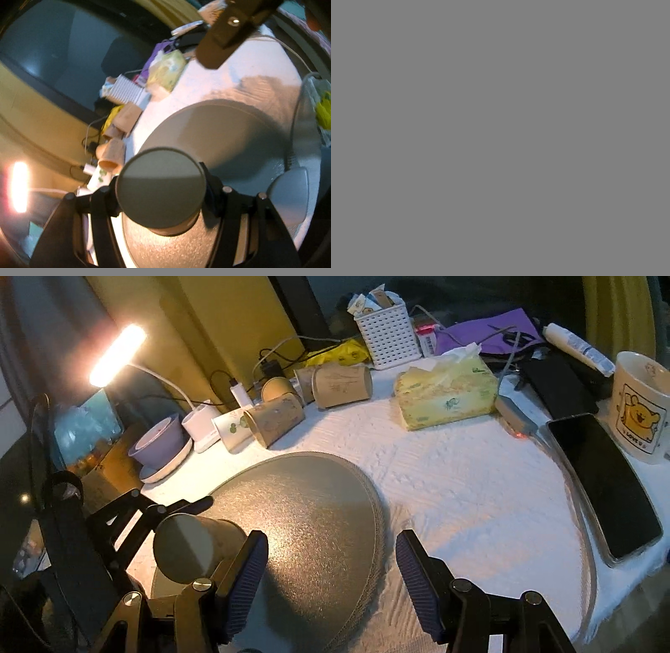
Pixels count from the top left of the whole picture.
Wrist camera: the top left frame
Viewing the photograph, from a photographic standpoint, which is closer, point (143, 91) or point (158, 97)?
point (158, 97)

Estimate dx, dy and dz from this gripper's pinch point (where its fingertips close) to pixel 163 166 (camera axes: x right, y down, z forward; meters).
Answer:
(0.000, -0.015, -0.056)

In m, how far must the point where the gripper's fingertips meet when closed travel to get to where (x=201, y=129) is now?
0.083

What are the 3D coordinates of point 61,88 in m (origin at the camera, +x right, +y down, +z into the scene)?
(-0.476, -0.212, 0.416)

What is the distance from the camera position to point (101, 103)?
564 mm

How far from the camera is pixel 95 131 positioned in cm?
48.1

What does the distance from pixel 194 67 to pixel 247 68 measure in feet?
0.477

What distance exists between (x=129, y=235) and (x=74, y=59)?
78.6cm

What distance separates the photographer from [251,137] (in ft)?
0.379

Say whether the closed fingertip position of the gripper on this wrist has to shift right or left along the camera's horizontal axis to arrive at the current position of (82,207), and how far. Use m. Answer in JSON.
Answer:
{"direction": "left", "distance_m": 0.053}

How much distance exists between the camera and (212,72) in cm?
21.5

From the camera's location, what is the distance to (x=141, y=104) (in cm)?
42.7

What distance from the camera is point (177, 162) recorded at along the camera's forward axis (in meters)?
0.075

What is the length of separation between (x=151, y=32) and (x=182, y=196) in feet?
3.648

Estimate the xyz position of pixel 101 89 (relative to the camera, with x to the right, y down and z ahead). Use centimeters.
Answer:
(-25.6, -18.1, 45.2)

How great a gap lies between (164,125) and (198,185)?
7.79 inches

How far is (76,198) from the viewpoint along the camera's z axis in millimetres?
60

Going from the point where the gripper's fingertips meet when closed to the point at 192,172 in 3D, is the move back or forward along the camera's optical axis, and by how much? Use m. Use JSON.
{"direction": "back", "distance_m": 0.060}

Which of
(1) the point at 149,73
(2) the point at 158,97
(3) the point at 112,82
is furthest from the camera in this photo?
(3) the point at 112,82

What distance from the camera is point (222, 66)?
19.8 cm

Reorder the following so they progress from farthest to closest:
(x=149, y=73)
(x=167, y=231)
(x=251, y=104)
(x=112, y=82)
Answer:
(x=112, y=82), (x=149, y=73), (x=251, y=104), (x=167, y=231)

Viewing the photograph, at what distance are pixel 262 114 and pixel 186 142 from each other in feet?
0.383

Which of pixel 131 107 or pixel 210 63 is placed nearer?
pixel 210 63

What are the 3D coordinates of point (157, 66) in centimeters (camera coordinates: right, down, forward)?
(-1.8, -16.6, 28.3)

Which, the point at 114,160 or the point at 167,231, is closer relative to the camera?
the point at 167,231

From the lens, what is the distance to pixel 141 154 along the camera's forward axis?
8.0 cm

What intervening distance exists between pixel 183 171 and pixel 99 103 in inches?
24.06
